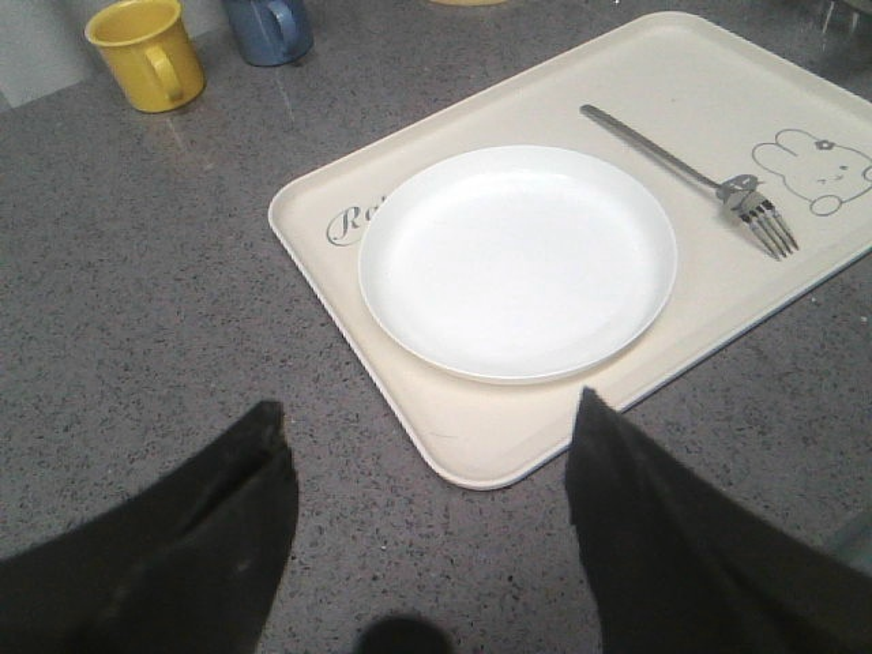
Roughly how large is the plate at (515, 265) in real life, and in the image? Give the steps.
Physical span ≈ 18.2 cm
Edge pixels: (359, 264), (676, 264)
Apparent span = 676 − 359 = 317 px
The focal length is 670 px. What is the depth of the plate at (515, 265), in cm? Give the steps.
Distance from the camera = focal length × physical span / apparent span = 670 × 18.2 / 317 = 38.5 cm
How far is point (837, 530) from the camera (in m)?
0.290
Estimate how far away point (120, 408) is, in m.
0.377
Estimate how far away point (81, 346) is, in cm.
40.9
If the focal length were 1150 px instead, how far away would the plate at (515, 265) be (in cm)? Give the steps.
Distance from the camera = focal length × physical span / apparent span = 1150 × 18.2 / 317 = 66.0 cm
